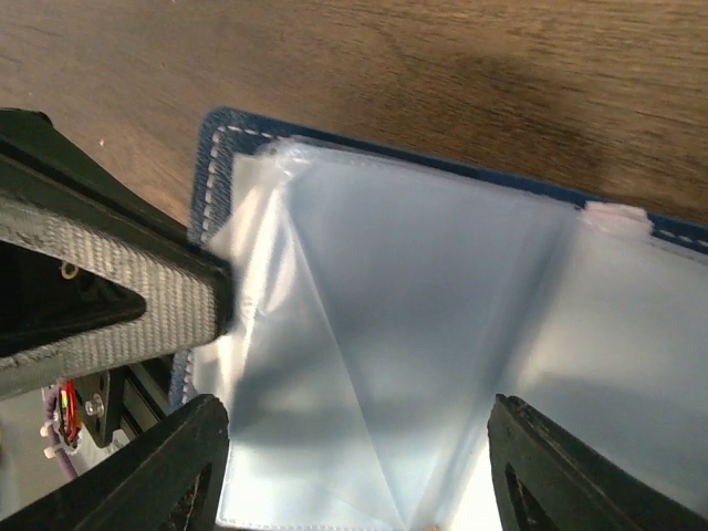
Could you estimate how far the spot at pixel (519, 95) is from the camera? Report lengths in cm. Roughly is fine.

Roughly 10 centimetres from the viewpoint.

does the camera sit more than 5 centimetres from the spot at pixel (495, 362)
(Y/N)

Y

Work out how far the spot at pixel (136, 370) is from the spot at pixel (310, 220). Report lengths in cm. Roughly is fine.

The distance is about 23 centimetres.

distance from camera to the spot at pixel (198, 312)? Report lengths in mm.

Maybe 87 millimetres.

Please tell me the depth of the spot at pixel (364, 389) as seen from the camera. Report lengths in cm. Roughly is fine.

10 centimetres.

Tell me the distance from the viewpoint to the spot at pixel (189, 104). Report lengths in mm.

It's 197 millimetres away.

